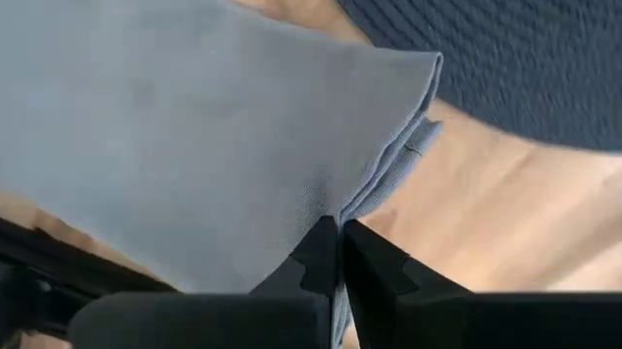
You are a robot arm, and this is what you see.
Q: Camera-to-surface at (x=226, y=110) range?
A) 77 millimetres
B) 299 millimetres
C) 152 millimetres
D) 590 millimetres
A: C
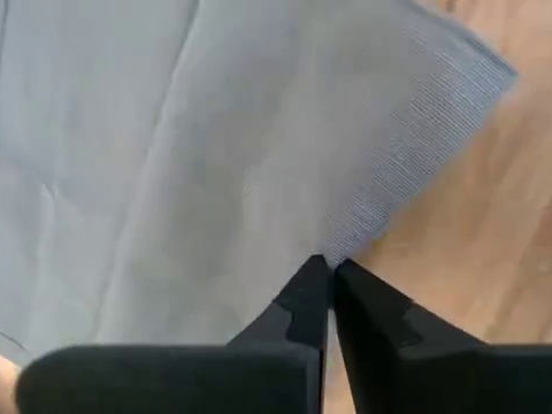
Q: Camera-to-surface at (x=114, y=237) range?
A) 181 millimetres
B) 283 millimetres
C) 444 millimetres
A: A
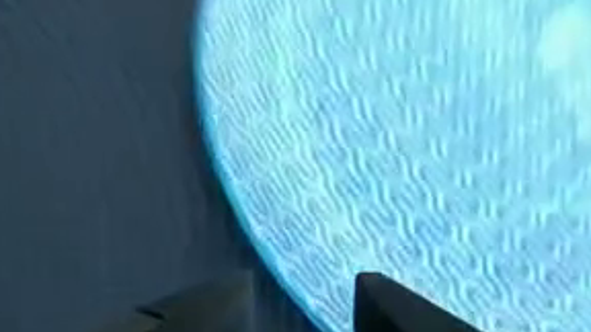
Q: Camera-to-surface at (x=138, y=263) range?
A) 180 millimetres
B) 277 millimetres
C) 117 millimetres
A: A
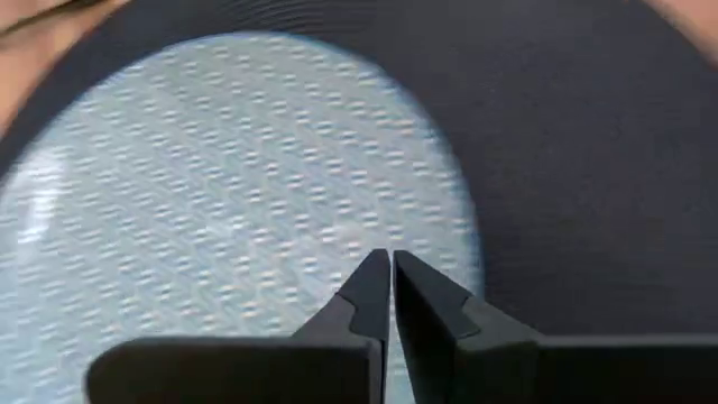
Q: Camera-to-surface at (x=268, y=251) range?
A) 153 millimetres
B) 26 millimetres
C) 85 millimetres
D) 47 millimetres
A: A
